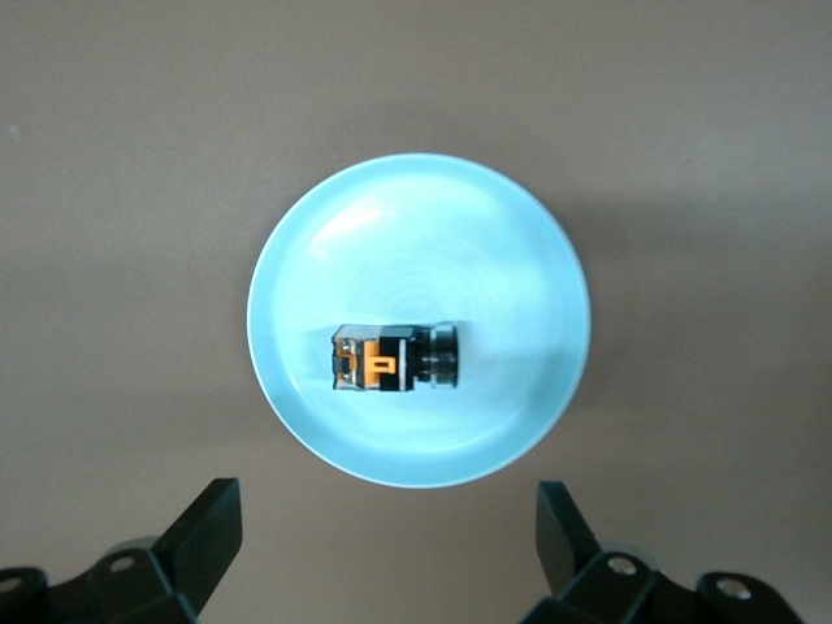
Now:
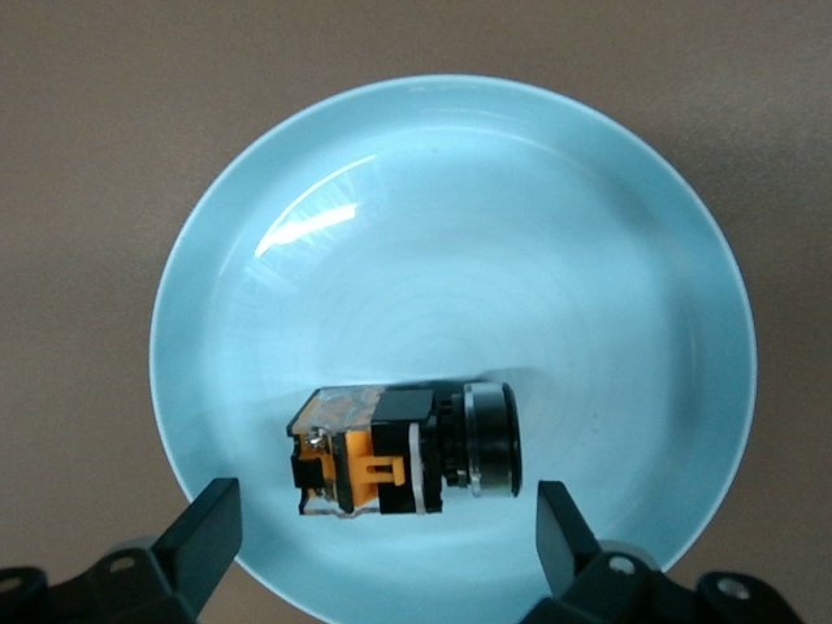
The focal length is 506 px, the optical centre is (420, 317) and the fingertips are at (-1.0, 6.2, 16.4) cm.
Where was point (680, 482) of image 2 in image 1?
[549, 394]
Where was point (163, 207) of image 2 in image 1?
[258, 207]
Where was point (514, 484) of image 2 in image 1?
[454, 381]
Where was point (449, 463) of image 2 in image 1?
[420, 364]
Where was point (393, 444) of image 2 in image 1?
[390, 349]
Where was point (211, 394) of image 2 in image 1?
[278, 324]
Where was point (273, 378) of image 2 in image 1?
[317, 317]
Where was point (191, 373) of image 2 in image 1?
[269, 308]
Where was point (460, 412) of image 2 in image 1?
[427, 339]
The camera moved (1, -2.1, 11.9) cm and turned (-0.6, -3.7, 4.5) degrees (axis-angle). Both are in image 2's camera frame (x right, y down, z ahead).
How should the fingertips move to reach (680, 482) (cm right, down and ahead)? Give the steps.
Same point in image 1: (549, 394)
Lens distortion: small
Without the rotation = (549, 394) rotated by (0.6, 3.7, -4.5) degrees = (590, 378)
Disparity in y = 378 - 482 = -104 px
Pixels from centre = 378 - 317 = 61 px
Depth = (focal length * move down - pixels from centre * move ahead) / disparity = (506 * (-2.1) - 61 * 11.9) / (-104) = (-1062.6 - 725.9) / (-104) = -1788.5 / (-104) = 17.2 cm
Right of the camera ~ 9.0 cm
Down from the camera ~ 5.7 cm
Offset = (right, down, depth) - fingertips = (9.0, 5.7, 17.2) - (-1.0, 6.2, 16.4) = (10.0, -0.5, 0.8) cm
Between the fingers? no
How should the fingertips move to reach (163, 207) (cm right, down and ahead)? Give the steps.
Same point in image 1: (258, 207)
Lens distortion: small
Without the rotation = (258, 207) rotated by (0.6, 3.7, -4.5) degrees = (285, 215)
Disparity in x = 285 - 163 = 122 px
Pixels from centre = 285 - 420 = -135 px
Depth = (focal length * move right - pixels from centre * move ahead) / disparity = (506 * 1 - (-135) * 11.9) / 122 = (506 - (-1606.5)) / 122 = 2112.5 / 122 = 17.3 cm
Right of the camera = (x - centre x) * depth / focal length = (163 - 420) * 17.3 / 506 = -8.8 cm
Down from the camera = (y - centre y) * depth / focal length = (207 - 317) * 17.3 / 506 = -3.8 cm
Offset = (right, down, depth) - fingertips = (-8.8, -3.8, 17.3) - (-1.0, 6.2, 16.4) = (-7.8, -10.0, 0.9) cm
Between the fingers? no
